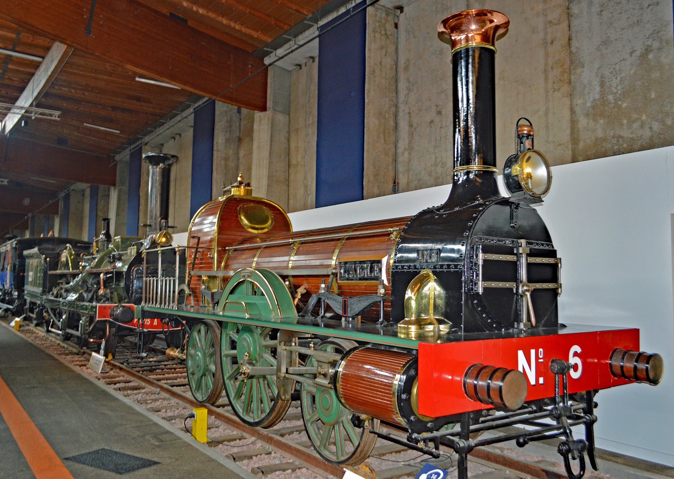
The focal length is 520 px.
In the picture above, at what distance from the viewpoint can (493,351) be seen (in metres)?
2.60

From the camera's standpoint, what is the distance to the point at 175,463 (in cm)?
355

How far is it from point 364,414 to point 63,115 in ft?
46.3

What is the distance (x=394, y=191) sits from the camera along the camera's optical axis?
8078 mm

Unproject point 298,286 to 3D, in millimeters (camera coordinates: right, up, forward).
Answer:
(-338, -409, 4598)

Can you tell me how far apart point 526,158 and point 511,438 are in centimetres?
160

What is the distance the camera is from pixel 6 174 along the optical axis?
22.8m

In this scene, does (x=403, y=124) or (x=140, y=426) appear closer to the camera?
(x=140, y=426)

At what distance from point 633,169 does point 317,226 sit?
4276 millimetres

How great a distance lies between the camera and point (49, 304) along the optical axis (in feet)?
35.2

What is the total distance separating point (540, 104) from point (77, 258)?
32.8 ft

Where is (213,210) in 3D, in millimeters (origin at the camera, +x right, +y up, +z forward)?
(-1412, 337, 6016)

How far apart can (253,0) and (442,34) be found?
581cm

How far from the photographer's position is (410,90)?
8.01 m

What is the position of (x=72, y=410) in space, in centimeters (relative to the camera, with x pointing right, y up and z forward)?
(-247, -160, 490)

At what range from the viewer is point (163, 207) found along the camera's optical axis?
9297 millimetres

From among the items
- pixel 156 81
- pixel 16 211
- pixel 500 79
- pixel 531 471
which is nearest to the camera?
pixel 531 471

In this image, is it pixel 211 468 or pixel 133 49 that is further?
pixel 133 49

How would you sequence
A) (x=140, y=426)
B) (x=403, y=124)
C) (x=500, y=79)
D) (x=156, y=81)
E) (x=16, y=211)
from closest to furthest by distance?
(x=140, y=426), (x=500, y=79), (x=403, y=124), (x=156, y=81), (x=16, y=211)

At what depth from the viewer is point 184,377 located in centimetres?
700

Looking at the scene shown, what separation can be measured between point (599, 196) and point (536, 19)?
324 centimetres

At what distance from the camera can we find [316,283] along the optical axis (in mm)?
4391

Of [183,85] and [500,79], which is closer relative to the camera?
[500,79]
